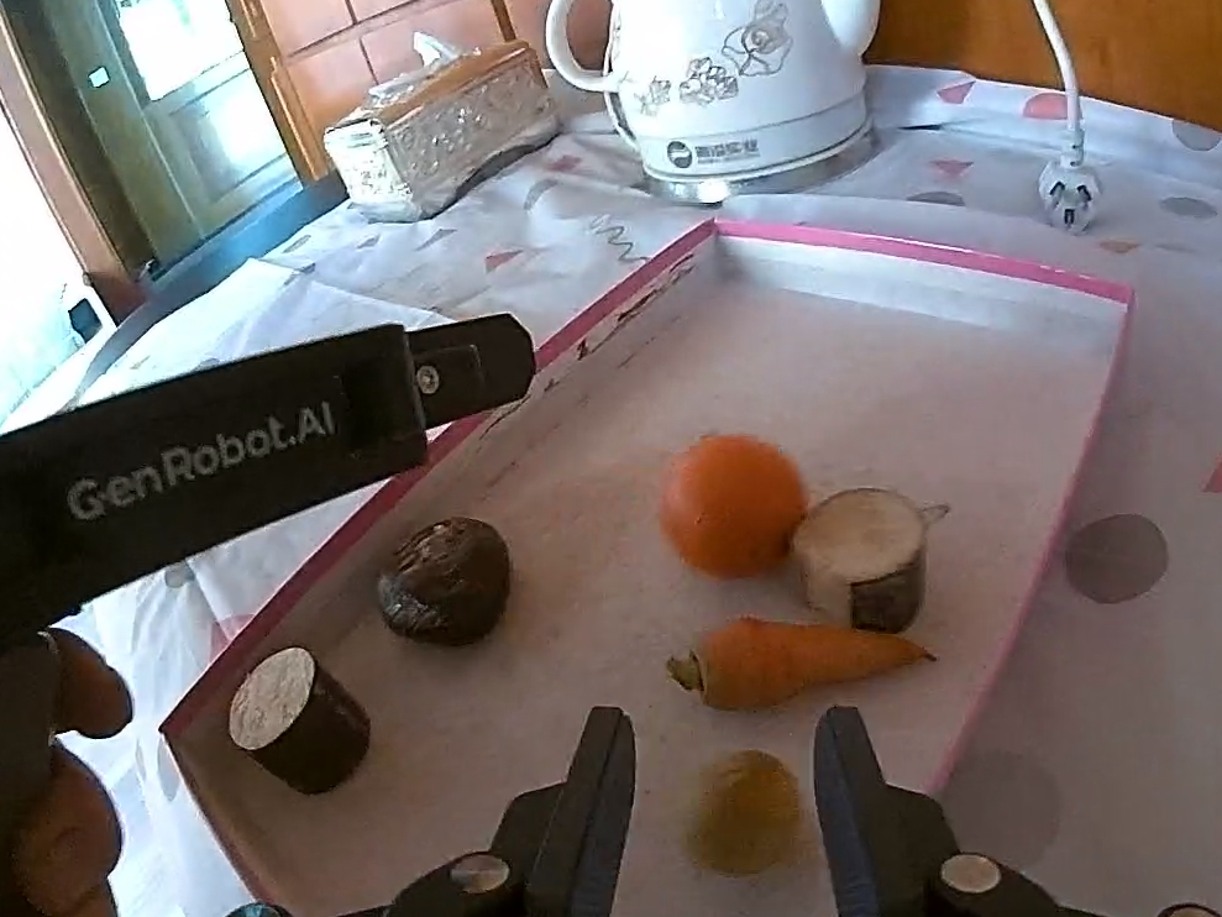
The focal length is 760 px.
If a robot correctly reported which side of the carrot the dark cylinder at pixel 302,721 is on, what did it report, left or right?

Left.

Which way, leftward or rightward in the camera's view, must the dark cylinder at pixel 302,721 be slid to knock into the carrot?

Rightward.

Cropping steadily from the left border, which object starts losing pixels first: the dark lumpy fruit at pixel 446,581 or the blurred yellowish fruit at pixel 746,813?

The dark lumpy fruit.

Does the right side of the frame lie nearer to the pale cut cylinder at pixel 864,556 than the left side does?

Yes.

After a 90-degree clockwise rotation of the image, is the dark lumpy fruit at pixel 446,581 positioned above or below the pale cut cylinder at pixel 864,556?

Above.

